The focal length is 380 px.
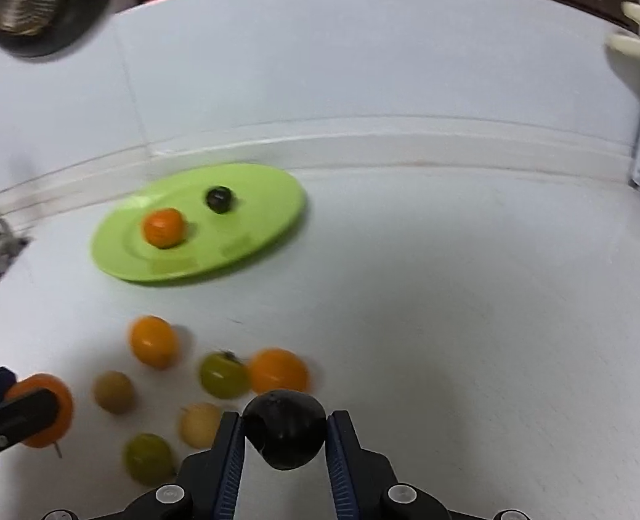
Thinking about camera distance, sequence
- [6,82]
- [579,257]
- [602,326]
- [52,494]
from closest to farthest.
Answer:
[52,494], [602,326], [579,257], [6,82]

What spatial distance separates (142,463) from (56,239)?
1.217 ft

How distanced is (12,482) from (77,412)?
7.0 cm

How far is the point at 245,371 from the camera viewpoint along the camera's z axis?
202mm

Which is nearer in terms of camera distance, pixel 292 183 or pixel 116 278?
pixel 116 278

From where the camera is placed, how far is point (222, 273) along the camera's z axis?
0.305m

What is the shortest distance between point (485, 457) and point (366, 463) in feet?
0.416

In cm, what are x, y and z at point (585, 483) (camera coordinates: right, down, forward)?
(15.1, 11.2, 14.3)

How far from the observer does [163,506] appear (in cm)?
5.9

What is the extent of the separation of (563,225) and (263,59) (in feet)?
1.221

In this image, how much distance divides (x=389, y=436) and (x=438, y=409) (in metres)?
0.033

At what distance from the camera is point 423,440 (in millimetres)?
178

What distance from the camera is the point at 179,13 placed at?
34.6 cm

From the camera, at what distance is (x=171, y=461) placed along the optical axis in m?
0.159

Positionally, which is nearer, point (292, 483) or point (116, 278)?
point (292, 483)

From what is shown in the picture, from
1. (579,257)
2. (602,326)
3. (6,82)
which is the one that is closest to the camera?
(602,326)

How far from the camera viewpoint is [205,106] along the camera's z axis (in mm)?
419

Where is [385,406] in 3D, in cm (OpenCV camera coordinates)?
(3.8, 8.0, 19.8)

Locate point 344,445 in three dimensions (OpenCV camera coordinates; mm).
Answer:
(7, 47, 88)

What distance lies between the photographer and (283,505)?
0.153 metres

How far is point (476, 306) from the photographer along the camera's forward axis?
25.8 cm

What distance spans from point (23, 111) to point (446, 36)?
0.549 metres

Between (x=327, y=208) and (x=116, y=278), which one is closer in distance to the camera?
(x=116, y=278)
